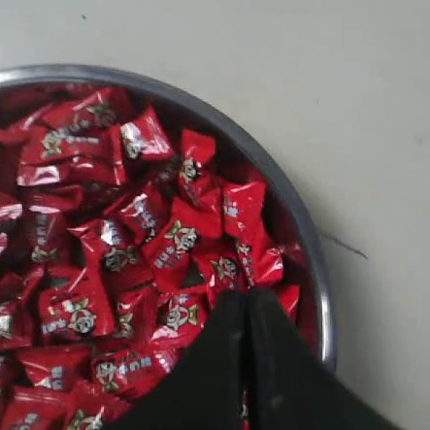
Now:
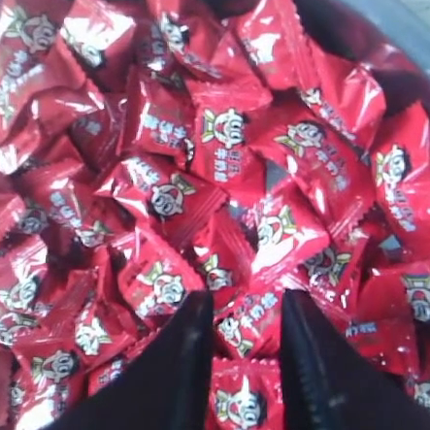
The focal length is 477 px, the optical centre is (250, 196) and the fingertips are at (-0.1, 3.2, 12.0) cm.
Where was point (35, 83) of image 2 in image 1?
[87, 147]
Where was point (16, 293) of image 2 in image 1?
out of view
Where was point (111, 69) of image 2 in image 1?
[136, 164]
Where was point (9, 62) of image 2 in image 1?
[75, 122]
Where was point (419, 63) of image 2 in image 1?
[310, 265]
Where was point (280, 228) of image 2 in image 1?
[186, 317]
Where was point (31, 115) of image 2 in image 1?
[70, 162]
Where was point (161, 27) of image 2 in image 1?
[184, 163]
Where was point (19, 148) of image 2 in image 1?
[42, 175]
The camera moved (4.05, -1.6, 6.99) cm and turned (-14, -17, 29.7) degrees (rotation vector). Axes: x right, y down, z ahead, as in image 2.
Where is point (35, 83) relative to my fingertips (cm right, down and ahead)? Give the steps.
Same point in image 1: (87, 147)
Lens distortion: small
Corrected for the turn = (87, 147) rotated by (14, 17, -29.7) degrees = (194, 87)
Disparity in x = 194 − 35 = 159 px
Pixels from centre = 194 − 250 = -56 px
Depth = (focal length × move right − pixels from centre × move ahead) ÷ disparity = (477 × 4.05 − (-56) × 6.99) ÷ 159 = (1931.85 − (-391.44)) ÷ 159 = 2323.29 ÷ 159 = 14.6 cm
Right of the camera = (x − centre x) × depth ÷ focal length = (35 − 250) × 14.6 ÷ 477 = -6.6 cm
Down from the camera = (y − centre y) × depth ÷ focal length = (83 − 196) × 14.6 ÷ 477 = -3.5 cm
Offset = (right, down, depth) − fingertips = (-6.6, -3.5, 14.6) − (-0.1, 3.2, 12.0) = (-6.5, -6.7, 2.6) cm
Between the fingers? no
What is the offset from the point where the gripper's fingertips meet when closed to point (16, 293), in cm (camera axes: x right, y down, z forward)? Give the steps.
Same point in image 1: out of view, so can't triangulate
Depth by eye ≈ 17.1 cm
Right of the camera = (x − centre x) × depth ÷ focal length = (16 − 250) × 17.1 ÷ 477 = -8.4 cm
Down from the camera = (y − centre y) × depth ÷ focal length = (293 − 196) × 17.1 ÷ 477 = 3.5 cm
Offset = (right, down, depth) − fingertips = (-8.4, 3.5, 17.1) − (-0.1, 3.2, 12.0) = (-8.3, 0.3, 5.1) cm
Between the fingers? no
